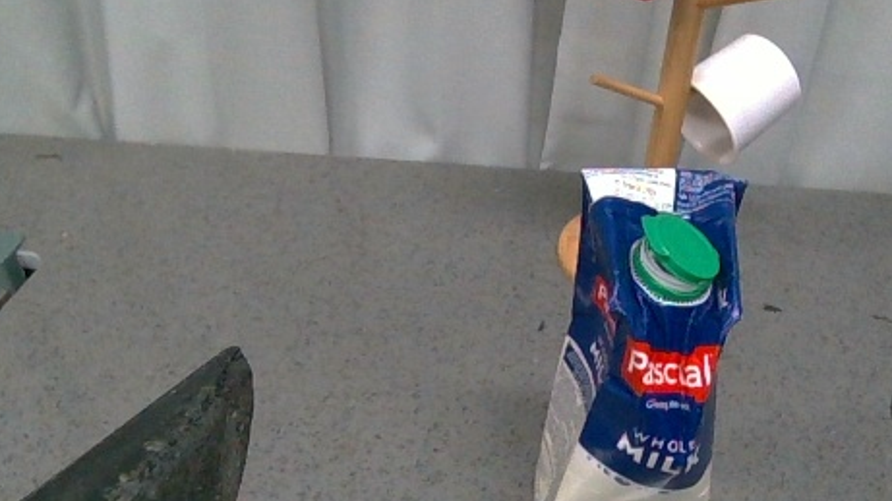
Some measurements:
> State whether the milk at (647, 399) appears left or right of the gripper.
right
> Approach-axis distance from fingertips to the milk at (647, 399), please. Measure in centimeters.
13.1
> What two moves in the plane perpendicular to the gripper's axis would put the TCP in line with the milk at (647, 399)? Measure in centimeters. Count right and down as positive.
(4.5, 12.2)
